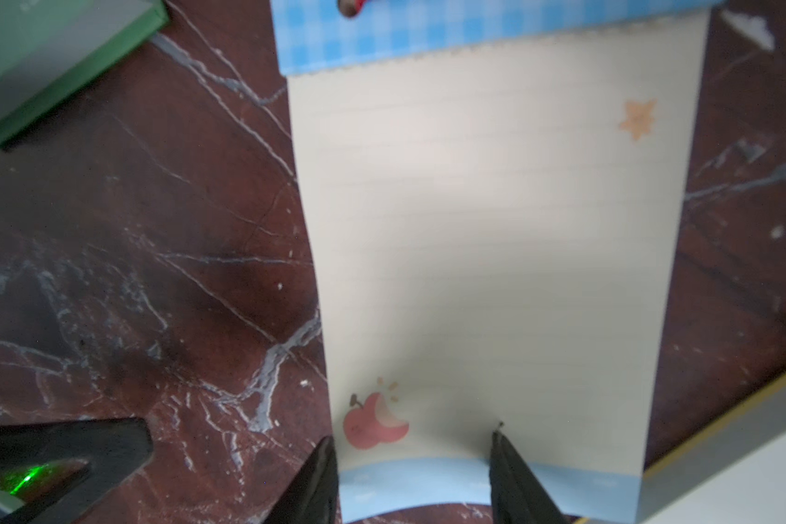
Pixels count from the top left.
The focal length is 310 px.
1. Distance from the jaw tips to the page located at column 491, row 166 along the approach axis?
0.017 meters
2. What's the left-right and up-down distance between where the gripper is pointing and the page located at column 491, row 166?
0.019 meters to the right, then 0.075 meters up
